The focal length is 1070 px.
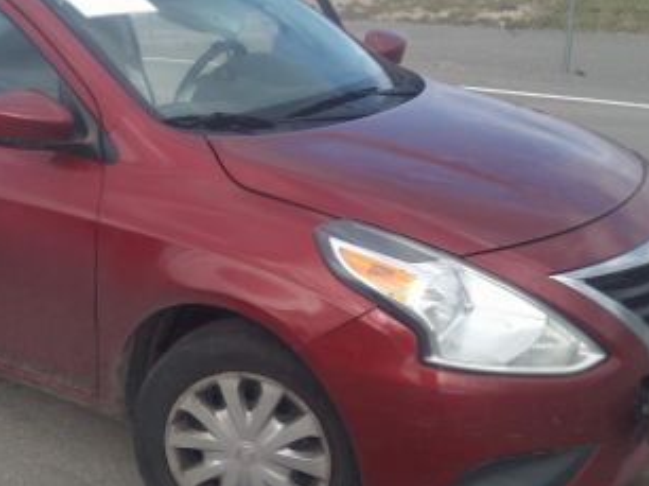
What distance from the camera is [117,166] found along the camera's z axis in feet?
9.64

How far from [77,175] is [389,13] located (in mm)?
14504

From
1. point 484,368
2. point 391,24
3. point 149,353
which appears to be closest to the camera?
point 484,368

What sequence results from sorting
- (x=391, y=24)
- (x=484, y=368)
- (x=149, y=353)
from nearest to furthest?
(x=484, y=368) < (x=149, y=353) < (x=391, y=24)

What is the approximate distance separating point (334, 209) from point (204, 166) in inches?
15.5

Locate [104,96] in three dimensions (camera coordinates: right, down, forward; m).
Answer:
(-0.63, -0.42, 3.01)

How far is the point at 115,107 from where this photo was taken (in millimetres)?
3000

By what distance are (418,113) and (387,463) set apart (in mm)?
1287

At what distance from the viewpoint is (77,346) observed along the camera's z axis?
3.10 meters

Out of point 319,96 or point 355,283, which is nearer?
point 355,283

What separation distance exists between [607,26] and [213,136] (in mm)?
12908

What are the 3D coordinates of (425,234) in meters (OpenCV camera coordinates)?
(0.24, -0.02, 2.66)

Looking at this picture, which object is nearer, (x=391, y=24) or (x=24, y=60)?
(x=24, y=60)

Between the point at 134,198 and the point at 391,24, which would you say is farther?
the point at 391,24

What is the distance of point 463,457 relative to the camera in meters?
2.59

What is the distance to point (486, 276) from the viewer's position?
259 centimetres

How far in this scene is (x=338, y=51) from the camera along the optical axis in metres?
3.97

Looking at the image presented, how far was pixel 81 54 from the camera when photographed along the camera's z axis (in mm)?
3084

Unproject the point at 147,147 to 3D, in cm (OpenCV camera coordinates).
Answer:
(-49, -27, 293)

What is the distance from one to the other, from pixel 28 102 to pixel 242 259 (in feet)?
2.52

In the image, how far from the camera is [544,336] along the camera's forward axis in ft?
8.42

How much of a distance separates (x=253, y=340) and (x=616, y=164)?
132 centimetres

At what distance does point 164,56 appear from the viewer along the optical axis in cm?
334
